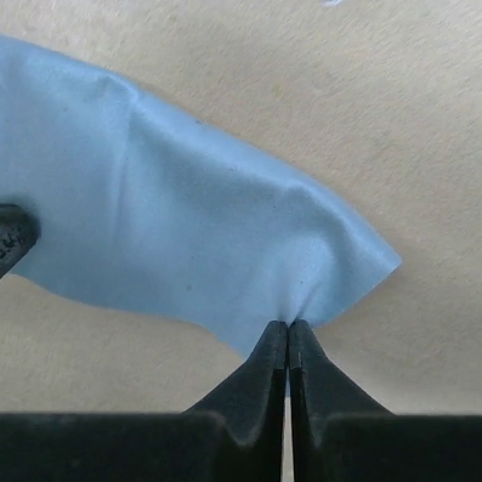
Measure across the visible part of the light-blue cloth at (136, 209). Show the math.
True size ≈ 7.0 cm
Edge pixels: (88, 302), (187, 114)
Size in pixels = √((187 - 88)² + (302 - 114)²) = 212 px
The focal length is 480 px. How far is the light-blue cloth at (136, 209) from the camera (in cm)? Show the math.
Depth = focal length × true size / size in pixels = 480 × 7.0 / 212 = 15.8 cm
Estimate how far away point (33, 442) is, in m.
0.033
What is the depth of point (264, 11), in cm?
14.1
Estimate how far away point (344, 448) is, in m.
0.033
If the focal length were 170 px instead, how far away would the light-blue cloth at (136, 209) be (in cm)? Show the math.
Depth = focal length × true size / size in pixels = 170 × 7.0 / 212 = 5.6 cm
